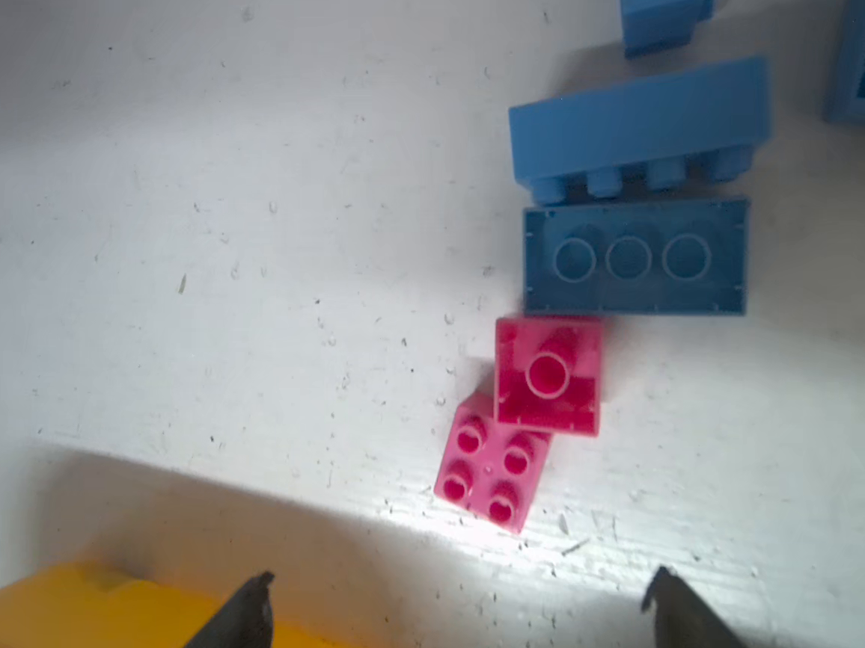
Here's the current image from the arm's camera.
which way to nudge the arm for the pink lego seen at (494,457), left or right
Going by the photo, right.
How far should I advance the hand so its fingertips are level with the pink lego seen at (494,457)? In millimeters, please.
63 mm.
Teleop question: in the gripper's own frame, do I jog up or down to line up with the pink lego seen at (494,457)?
You'd move down.
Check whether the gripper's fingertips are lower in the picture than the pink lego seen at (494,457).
Yes.
